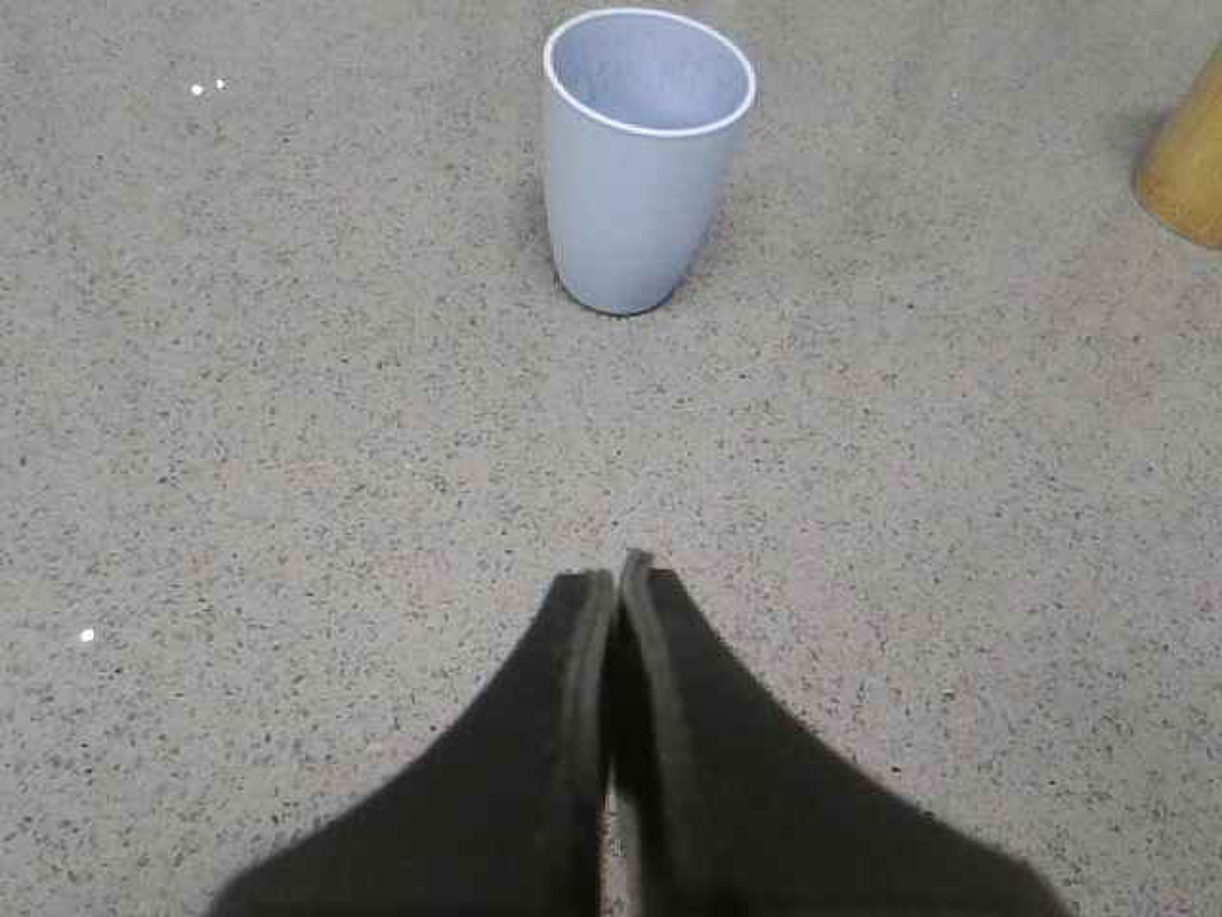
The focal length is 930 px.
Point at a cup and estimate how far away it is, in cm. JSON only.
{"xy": [646, 90], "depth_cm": 38.7}
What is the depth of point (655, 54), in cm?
37.6
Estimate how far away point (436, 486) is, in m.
0.347
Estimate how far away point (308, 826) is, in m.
0.273
